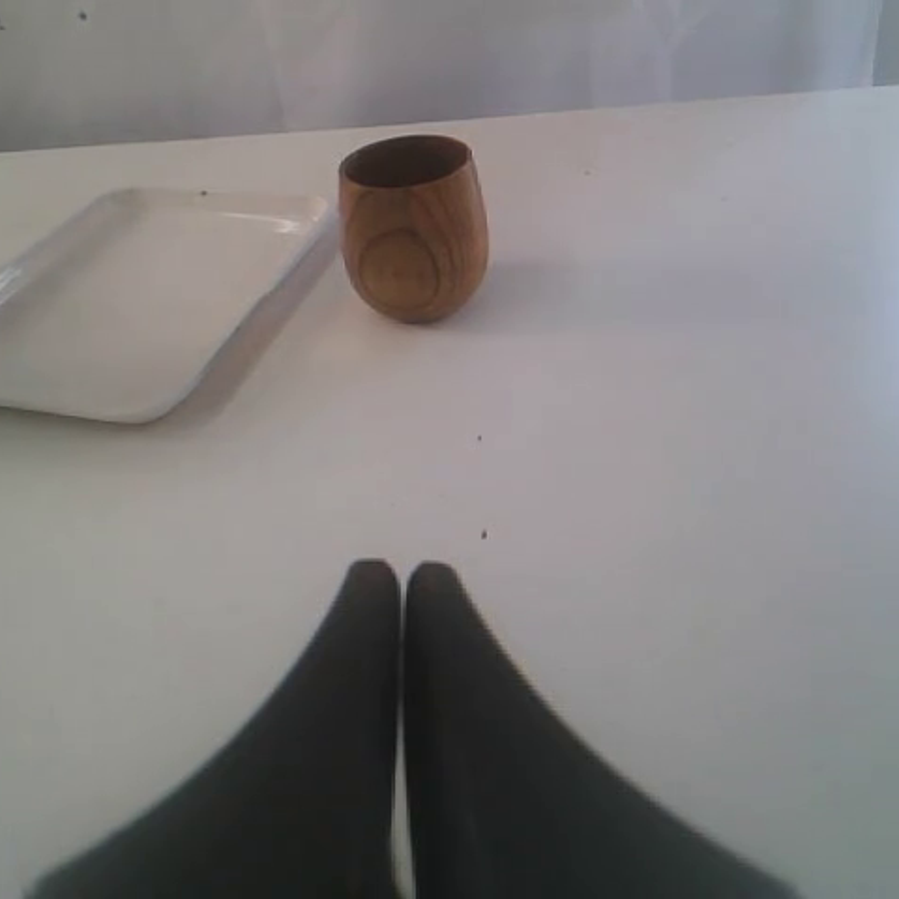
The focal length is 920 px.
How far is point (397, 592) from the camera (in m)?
0.106
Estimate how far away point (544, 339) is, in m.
0.453
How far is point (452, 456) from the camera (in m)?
0.390
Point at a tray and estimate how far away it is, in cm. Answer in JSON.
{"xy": [120, 300], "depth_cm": 54.6}
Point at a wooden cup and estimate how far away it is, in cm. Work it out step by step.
Pixel: (412, 229)
Endpoints: (407, 135), (421, 324)
Span in the image = sqrt((421 - 407)^2 + (324 - 135)^2) = 190 px
Real span ≈ 10.0 cm
Depth = focal length * real span / span in the image = 920 * 10.0 / 190 = 48.4 cm
